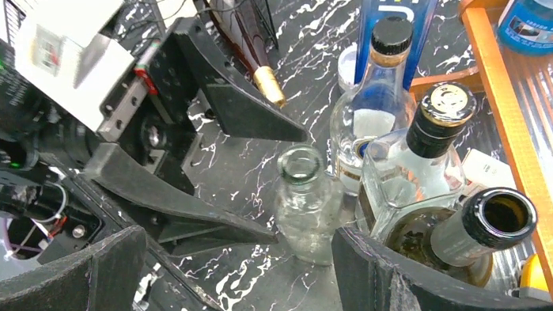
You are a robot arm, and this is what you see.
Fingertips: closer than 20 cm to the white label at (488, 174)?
No
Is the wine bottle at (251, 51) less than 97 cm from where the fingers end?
Yes
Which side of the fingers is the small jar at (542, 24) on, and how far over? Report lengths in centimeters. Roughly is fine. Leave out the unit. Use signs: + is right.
26
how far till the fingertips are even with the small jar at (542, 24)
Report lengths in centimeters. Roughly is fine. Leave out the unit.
21
